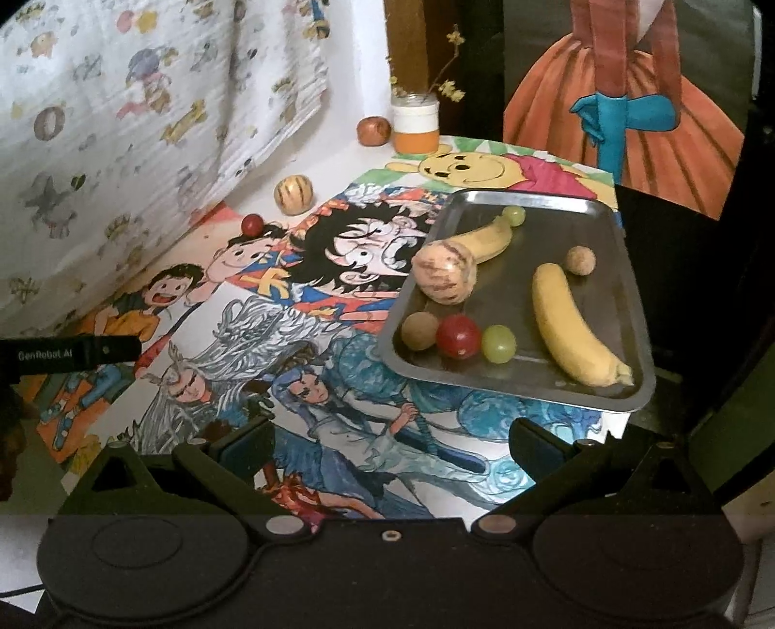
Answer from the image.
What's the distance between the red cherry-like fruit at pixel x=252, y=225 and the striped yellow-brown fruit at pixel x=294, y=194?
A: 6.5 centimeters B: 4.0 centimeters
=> A
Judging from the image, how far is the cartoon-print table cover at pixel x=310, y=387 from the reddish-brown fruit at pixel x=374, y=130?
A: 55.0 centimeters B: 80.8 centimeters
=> A
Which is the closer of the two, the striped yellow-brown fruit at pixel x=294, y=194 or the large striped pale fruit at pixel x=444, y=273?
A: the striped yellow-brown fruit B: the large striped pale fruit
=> B
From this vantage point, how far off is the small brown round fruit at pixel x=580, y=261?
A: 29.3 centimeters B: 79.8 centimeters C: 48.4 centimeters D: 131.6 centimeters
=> A
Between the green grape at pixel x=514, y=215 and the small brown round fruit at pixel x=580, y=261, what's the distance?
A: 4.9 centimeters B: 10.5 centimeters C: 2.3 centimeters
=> B
